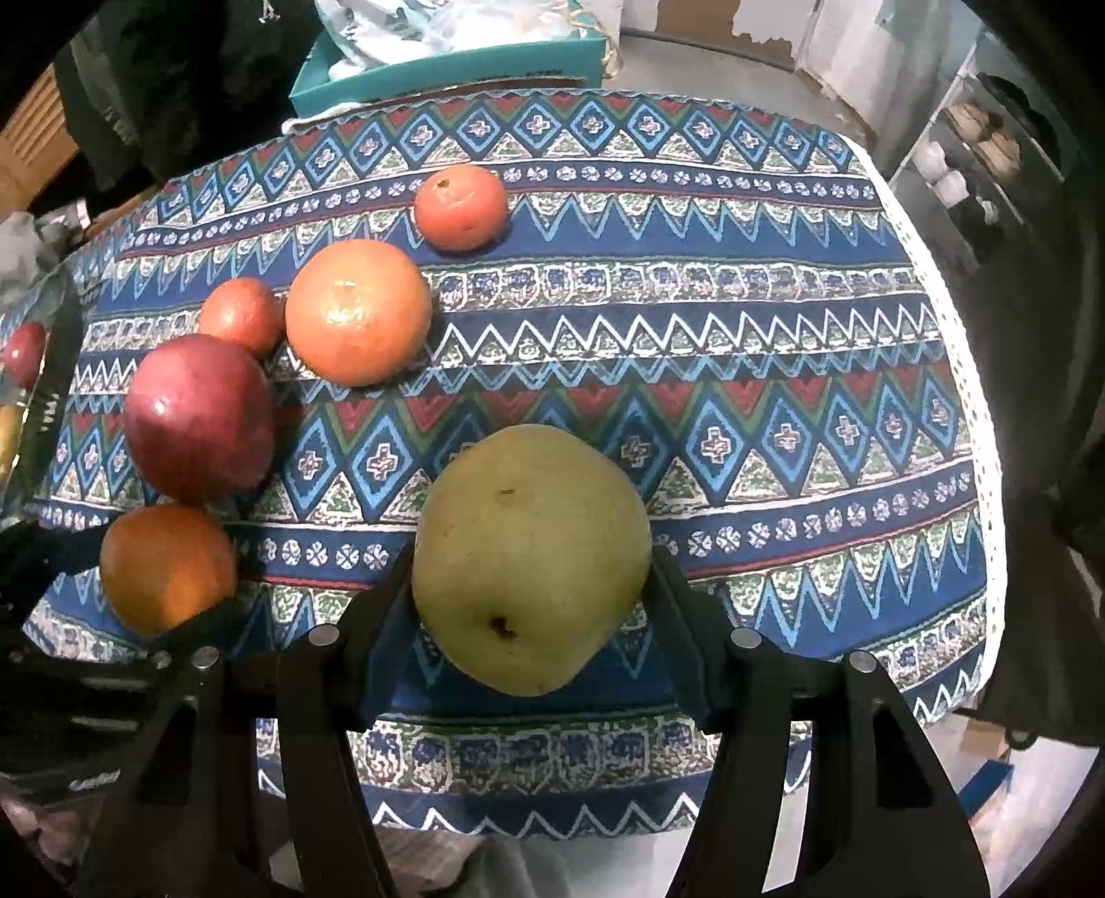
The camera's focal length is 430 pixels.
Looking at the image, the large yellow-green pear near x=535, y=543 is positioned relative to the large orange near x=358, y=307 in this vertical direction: down.
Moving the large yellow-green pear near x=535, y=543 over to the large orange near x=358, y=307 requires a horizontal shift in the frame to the left.
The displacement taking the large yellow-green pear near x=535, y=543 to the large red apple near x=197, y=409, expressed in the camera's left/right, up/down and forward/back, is 0.123m left, 0.032m up and 0.038m forward.
